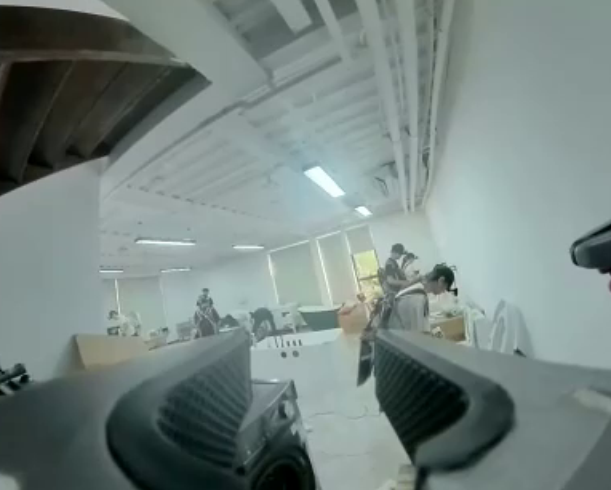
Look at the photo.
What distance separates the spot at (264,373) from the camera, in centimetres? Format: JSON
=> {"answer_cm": 337.6}
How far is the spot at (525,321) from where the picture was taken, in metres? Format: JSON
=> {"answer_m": 1.296}
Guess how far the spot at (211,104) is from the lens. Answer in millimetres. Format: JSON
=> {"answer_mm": 1236}
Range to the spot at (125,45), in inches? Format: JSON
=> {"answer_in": 23.4}
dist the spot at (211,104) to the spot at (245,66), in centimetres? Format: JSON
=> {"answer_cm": 35.1}
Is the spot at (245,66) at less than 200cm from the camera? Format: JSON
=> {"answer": true}
